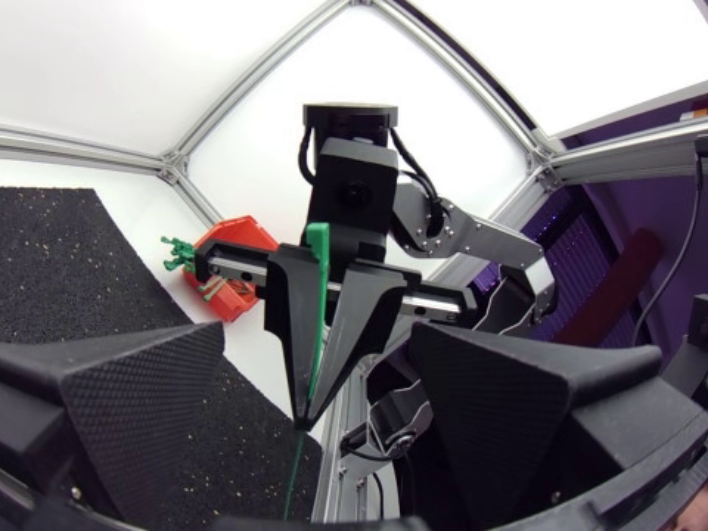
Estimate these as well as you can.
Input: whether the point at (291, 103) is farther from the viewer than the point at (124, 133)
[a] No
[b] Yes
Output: b
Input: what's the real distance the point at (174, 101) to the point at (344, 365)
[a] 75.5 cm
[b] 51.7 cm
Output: a
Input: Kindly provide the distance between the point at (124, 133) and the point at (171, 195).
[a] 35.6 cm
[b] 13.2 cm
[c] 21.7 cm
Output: c
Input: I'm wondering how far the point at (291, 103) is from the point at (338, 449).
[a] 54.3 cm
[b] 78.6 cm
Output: b
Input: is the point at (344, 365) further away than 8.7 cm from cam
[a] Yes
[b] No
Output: a
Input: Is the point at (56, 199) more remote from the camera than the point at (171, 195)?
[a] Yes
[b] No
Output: b
